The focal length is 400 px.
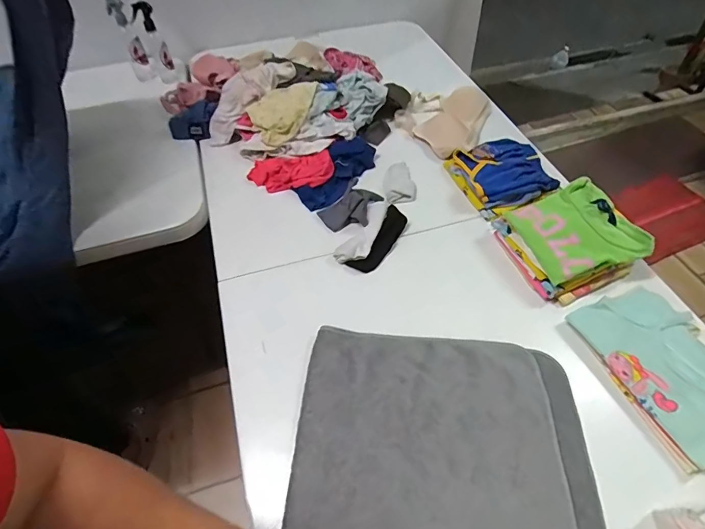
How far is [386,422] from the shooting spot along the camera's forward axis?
555 mm

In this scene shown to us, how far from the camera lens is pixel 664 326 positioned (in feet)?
2.032

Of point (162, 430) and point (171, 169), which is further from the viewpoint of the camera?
point (162, 430)

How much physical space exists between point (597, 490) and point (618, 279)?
0.360 m

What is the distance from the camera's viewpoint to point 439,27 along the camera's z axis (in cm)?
152.7

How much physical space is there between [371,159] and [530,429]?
612mm

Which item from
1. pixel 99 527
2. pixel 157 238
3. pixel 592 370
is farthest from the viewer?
pixel 157 238

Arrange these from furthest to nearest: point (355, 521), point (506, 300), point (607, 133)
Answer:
1. point (607, 133)
2. point (506, 300)
3. point (355, 521)

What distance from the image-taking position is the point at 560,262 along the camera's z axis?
0.659 meters

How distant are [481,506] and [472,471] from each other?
39 mm

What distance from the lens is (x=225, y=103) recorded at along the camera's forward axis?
945 millimetres

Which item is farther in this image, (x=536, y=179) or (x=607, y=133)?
(x=607, y=133)

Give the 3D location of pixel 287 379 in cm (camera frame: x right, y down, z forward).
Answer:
(-10.3, 18.1, 63.8)

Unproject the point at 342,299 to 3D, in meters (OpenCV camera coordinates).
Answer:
(-0.017, 0.061, 0.705)

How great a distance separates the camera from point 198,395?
1.300 m

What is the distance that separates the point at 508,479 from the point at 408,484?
0.128 m

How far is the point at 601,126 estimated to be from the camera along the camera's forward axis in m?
2.217

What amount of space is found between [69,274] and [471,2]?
1.540 meters

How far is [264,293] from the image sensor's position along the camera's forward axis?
0.697 meters

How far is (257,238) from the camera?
78.7 cm

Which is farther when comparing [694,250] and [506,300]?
[694,250]

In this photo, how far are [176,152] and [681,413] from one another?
3.510 feet

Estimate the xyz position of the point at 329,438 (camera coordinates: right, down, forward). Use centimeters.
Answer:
(-3.1, 23.6, 54.7)
